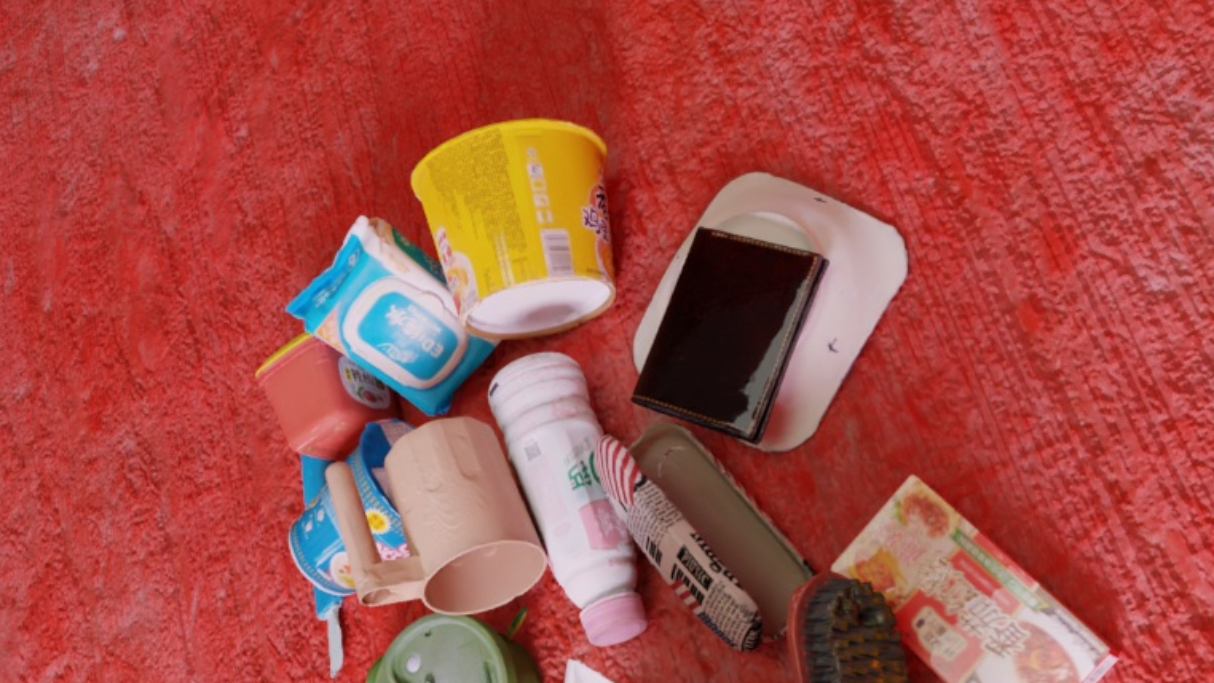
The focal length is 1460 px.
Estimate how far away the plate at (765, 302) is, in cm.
93.7
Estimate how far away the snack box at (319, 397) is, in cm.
110.1
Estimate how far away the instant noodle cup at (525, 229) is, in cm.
100.2
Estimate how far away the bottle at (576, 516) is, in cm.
96.3
